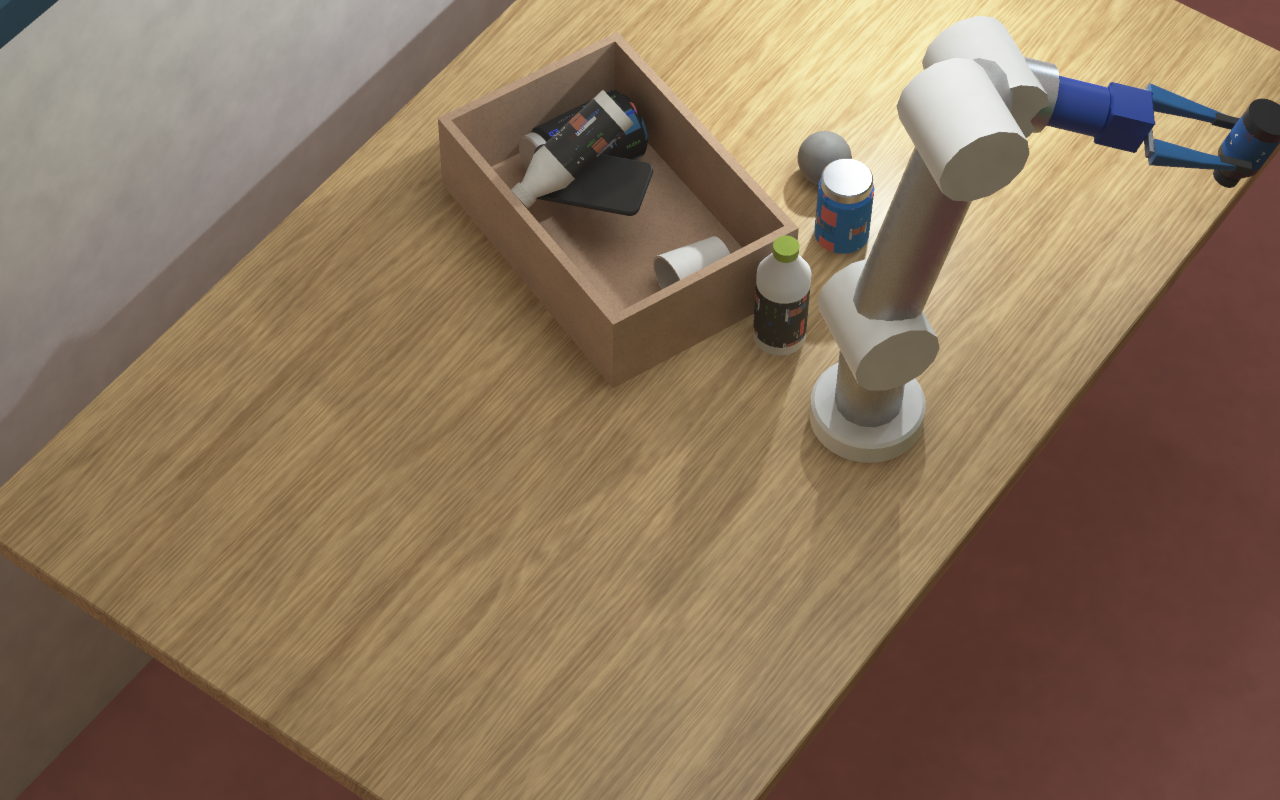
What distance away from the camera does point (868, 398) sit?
125.27 inches

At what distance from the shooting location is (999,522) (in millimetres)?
4206

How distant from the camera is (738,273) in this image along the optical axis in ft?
10.772

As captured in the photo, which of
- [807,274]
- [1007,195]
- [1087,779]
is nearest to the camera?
[807,274]

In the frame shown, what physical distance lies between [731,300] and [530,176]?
279 mm

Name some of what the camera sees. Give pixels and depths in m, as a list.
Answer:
- jar (844, 206): 3.351 m
- bottle (1251, 140): 3.087 m

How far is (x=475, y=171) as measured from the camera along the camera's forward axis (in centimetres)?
336.2

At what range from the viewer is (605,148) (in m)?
3.334

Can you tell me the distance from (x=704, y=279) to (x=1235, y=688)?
4.059 ft

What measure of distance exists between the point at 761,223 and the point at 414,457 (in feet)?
1.639

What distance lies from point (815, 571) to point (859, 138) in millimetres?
654

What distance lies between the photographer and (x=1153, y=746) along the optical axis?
13.054 feet

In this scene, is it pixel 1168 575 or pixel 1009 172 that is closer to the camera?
pixel 1009 172

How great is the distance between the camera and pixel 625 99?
135.74 inches

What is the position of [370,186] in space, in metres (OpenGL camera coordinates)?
(-0.333, 0.263, -3.482)

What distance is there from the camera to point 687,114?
339.7cm

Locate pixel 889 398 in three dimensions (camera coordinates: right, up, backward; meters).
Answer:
(0.282, 0.002, -3.189)
